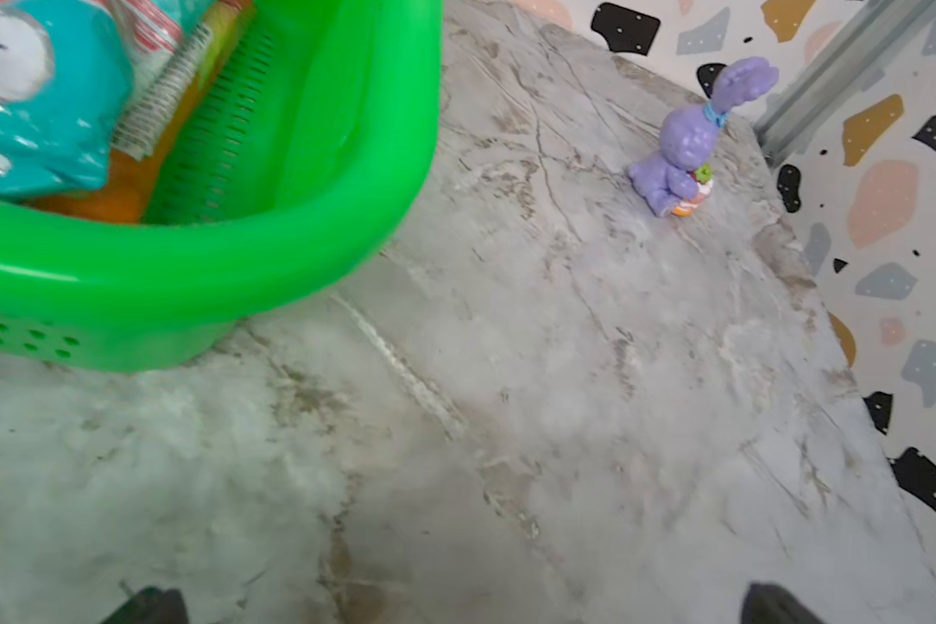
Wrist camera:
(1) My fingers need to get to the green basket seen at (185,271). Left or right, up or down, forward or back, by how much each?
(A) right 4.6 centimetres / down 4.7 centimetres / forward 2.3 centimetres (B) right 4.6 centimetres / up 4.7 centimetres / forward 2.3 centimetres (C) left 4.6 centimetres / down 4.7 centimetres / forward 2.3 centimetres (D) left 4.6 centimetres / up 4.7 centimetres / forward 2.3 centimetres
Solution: (D)
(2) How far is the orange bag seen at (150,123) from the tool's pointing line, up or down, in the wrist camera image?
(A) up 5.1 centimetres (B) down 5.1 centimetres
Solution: (A)
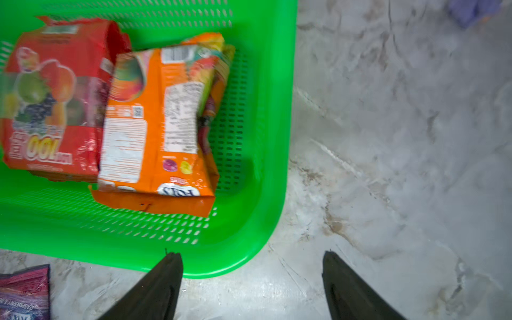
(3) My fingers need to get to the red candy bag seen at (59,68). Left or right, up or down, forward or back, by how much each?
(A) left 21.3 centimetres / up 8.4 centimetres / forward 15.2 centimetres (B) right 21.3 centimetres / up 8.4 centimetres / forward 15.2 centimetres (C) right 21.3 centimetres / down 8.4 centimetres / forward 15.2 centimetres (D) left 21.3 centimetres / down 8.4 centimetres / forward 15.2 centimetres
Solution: (A)
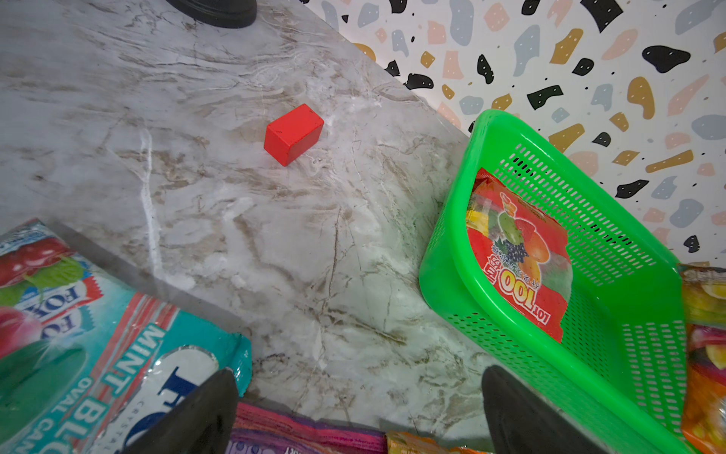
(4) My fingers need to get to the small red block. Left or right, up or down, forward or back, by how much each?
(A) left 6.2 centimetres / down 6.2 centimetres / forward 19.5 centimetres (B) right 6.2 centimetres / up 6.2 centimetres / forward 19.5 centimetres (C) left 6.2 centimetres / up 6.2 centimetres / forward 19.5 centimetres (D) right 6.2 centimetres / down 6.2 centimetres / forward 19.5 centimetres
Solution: (C)
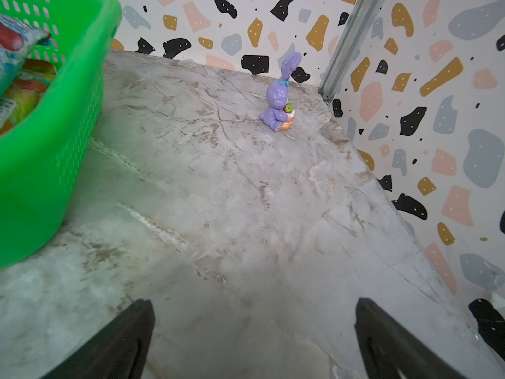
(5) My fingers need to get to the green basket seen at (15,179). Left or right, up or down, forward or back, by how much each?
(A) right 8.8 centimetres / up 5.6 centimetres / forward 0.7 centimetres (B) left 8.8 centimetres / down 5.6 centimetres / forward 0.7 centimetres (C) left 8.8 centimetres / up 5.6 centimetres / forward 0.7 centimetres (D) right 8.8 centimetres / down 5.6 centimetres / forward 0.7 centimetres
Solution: (C)
